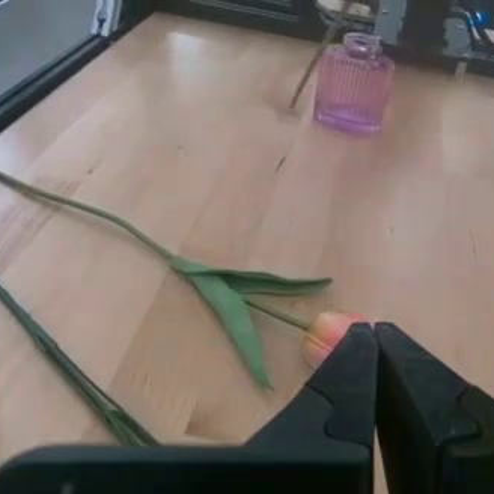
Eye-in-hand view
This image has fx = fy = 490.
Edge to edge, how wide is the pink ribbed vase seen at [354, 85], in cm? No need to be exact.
approximately 7 cm

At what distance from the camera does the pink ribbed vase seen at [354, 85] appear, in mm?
approximately 444 mm

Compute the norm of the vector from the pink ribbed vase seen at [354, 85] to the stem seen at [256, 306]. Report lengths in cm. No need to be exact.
approximately 25 cm

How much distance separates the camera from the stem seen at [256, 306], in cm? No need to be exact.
approximately 30 cm

